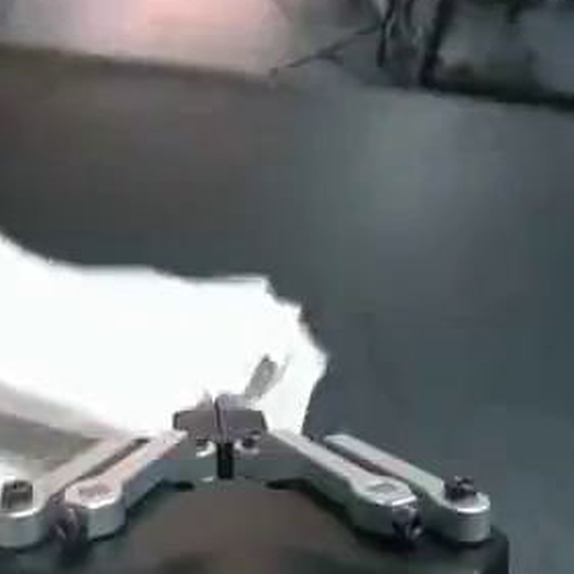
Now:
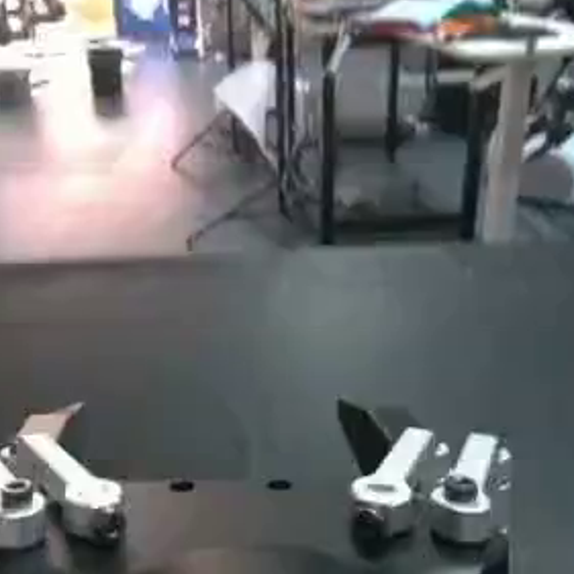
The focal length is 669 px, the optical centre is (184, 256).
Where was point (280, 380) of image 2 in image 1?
[361, 228]
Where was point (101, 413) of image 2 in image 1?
[164, 225]
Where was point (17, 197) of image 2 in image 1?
out of view
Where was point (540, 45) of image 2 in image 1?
out of view
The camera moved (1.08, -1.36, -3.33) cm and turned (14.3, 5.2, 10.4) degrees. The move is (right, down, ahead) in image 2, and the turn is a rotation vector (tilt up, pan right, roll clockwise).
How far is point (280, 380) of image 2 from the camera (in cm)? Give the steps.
Same point in image 1: (361, 228)
Lens distortion: small
Corrected for the turn = (361, 228) rotated by (-14.3, -5.2, -10.4) degrees = (307, 369)
Parallax in x = 307 − 280 = 27 px
Pixels from centre = 307 − 184 = 123 px
Depth = (focal length × move right − pixels from centre × move ahead) ÷ parallax = (669 × 1.08 − 123 × (-3.33)) ÷ 27 = (722.52 − (-409.59)) ÷ 27 = 1132.11 ÷ 27 = 41.9 cm
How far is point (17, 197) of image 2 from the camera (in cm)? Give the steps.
Same point in image 1: out of view, so can't triangulate
Estimated depth ≈ 346.9 cm
